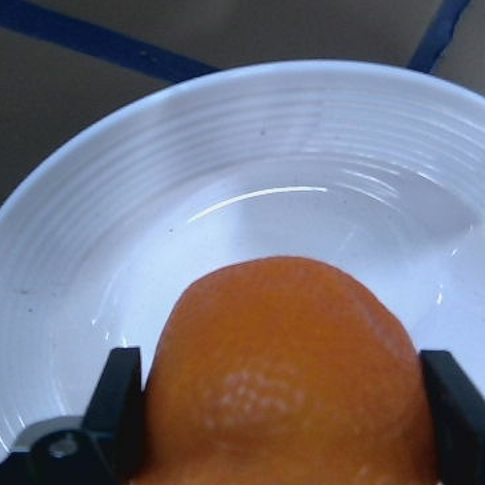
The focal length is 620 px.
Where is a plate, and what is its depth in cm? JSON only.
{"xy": [380, 172], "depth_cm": 19.4}
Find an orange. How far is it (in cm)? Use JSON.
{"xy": [285, 380], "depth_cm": 12.5}
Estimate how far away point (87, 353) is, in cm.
22.2
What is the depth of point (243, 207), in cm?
20.6
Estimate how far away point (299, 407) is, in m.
0.122
